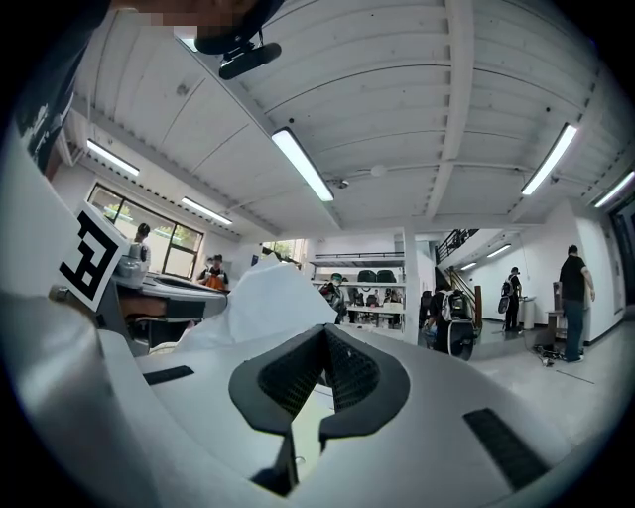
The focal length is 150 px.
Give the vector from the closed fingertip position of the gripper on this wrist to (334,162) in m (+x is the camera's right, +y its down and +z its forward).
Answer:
(0.160, -1.272, 1.718)

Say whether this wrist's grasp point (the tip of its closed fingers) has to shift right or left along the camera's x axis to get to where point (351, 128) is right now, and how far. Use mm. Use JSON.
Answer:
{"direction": "right", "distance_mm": 313}

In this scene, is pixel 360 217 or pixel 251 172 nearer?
pixel 251 172

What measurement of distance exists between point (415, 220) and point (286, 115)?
2.894 meters

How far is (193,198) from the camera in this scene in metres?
2.773

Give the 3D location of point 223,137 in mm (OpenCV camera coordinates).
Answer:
(-1275, -1476, 1411)

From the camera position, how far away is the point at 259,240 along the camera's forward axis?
451.6 centimetres

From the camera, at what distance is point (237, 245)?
4.884 m

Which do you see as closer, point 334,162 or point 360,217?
point 334,162

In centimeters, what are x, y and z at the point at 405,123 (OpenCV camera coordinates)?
(85.2, -134.8, 114.5)

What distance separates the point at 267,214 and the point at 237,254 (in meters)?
2.451

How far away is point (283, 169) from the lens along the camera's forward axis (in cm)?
200.0

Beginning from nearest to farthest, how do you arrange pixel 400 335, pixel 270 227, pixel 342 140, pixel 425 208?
1. pixel 342 140
2. pixel 400 335
3. pixel 425 208
4. pixel 270 227

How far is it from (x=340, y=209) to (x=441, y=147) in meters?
2.032

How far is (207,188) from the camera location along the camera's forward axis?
234.8 cm

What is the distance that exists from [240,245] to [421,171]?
5.529m

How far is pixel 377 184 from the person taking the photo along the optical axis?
2129 millimetres

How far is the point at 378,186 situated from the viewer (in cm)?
217.1

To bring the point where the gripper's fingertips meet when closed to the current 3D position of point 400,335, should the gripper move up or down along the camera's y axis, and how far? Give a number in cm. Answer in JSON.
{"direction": "down", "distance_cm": 134.3}

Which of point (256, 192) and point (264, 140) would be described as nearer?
point (264, 140)

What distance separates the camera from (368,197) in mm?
2497

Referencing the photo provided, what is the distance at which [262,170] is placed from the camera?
201.9cm

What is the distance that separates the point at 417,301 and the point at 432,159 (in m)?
2.222

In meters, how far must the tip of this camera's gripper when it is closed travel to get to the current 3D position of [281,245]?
5.764

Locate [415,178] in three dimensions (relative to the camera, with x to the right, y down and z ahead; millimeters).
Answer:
(1349, -1100, 1860)

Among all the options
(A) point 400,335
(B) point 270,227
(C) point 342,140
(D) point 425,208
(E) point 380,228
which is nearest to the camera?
(C) point 342,140

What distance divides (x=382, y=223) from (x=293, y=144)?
2435 mm
